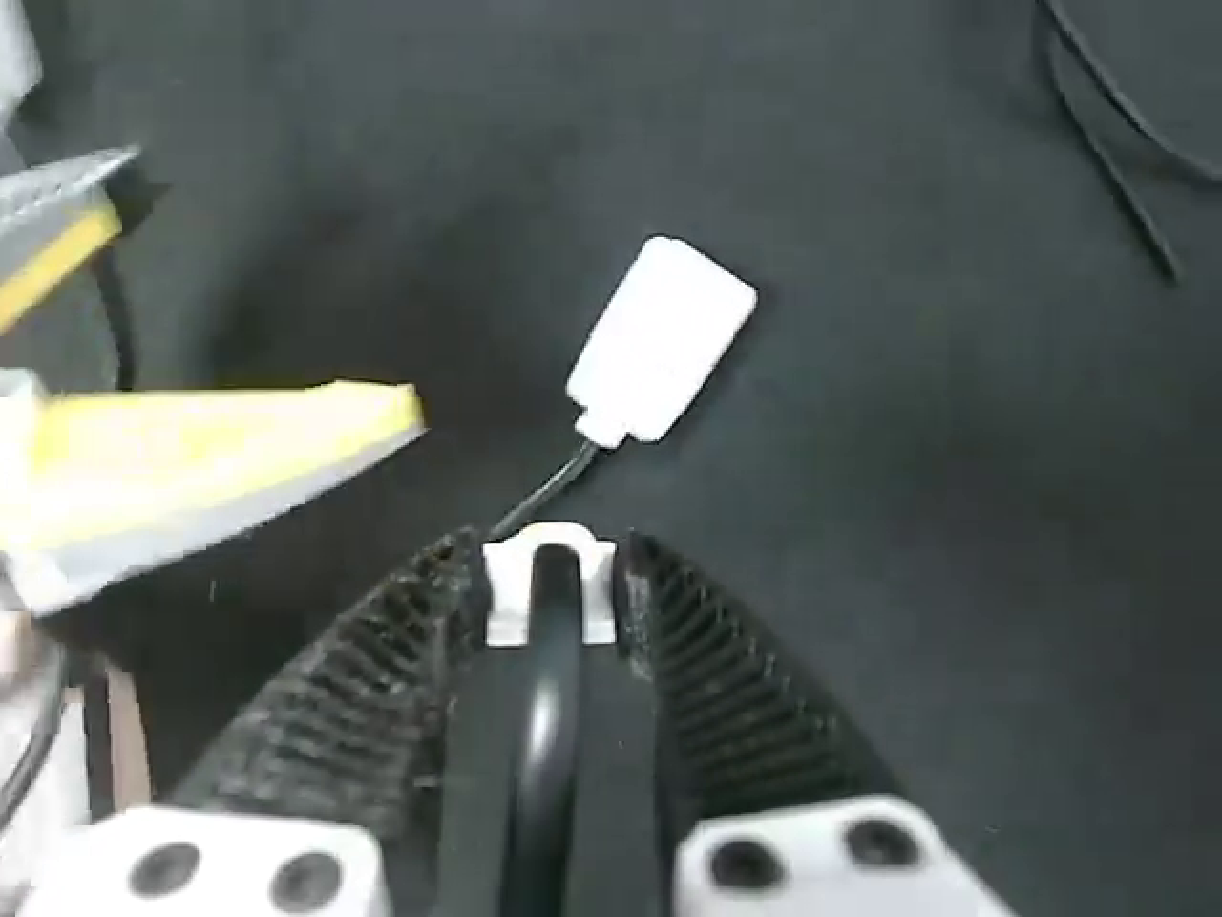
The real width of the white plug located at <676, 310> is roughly 3.2 cm.
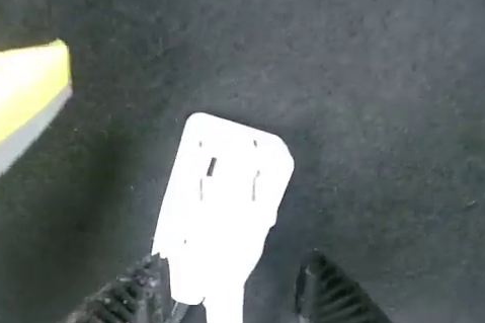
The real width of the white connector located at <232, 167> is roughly 3.3 cm.
